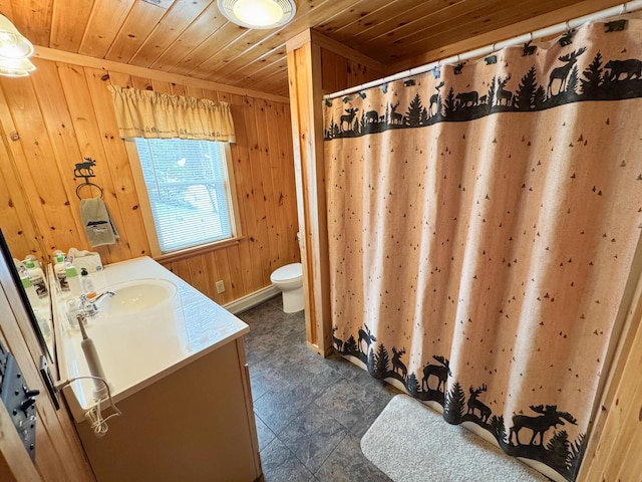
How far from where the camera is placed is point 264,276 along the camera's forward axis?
290 centimetres

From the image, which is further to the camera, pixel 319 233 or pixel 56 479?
pixel 319 233

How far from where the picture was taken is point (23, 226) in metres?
1.54

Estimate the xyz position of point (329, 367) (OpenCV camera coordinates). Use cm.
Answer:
(6, 92, 194)

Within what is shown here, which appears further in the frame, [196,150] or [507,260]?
[196,150]

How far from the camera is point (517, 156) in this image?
1019 mm

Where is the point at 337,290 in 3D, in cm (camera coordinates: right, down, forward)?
(11, 34, 183)

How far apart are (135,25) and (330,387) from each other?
232cm

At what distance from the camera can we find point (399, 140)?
1340 millimetres

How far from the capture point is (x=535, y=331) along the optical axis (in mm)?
1068

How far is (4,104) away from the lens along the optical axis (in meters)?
1.43

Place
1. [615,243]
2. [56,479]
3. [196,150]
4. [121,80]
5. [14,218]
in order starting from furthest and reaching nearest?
[196,150] → [121,80] → [14,218] → [615,243] → [56,479]

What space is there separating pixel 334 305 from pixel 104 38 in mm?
2062

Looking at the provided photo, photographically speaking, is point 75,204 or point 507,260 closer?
point 507,260

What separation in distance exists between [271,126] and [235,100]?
0.41 meters

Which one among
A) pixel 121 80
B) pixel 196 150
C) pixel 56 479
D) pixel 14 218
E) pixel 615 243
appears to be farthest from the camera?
pixel 196 150

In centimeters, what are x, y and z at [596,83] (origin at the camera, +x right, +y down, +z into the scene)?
(87, -50, 84)

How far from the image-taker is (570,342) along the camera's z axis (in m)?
1.03

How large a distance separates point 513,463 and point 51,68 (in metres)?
3.26

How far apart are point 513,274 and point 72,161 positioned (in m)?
2.53

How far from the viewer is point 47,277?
151cm

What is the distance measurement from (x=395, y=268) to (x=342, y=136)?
84 centimetres

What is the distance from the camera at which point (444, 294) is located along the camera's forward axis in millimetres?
1345
